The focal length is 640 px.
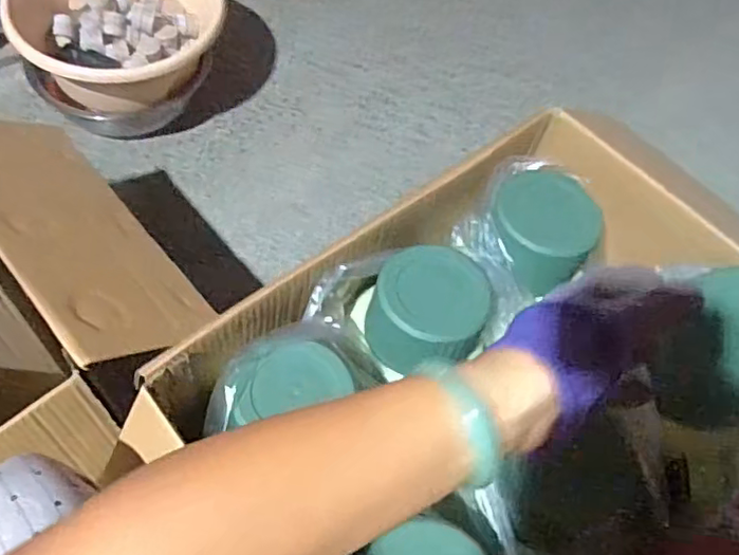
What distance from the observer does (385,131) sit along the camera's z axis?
4.397ft

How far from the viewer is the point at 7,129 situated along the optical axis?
0.762m

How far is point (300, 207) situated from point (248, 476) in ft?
3.179

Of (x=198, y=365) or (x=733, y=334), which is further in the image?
(x=198, y=365)

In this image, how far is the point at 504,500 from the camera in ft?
1.809

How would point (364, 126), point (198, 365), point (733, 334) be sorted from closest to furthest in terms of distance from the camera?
1. point (733, 334)
2. point (198, 365)
3. point (364, 126)

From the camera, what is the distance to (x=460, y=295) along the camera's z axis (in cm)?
60.4

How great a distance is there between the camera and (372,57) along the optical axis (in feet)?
4.766

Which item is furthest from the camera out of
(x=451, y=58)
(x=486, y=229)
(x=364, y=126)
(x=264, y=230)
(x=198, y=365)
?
(x=451, y=58)

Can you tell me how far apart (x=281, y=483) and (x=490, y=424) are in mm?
103

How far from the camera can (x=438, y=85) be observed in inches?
56.05

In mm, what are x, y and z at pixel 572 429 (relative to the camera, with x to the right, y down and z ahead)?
(172, 132, 567)

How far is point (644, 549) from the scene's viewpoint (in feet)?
1.840

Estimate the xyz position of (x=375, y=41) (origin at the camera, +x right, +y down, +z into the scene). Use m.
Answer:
(0.009, -0.528, 1.490)

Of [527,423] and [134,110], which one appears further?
[134,110]

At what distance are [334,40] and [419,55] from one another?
0.192 metres

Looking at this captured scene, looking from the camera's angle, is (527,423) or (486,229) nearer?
(527,423)

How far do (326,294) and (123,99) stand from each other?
2.670 feet

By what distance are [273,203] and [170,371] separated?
27.90 inches

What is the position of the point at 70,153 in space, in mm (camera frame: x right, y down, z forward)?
(-393, -163, 813)

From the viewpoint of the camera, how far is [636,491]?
1.864 ft

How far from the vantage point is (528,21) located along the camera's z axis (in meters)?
1.570

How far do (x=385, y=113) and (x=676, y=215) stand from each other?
75.9 cm
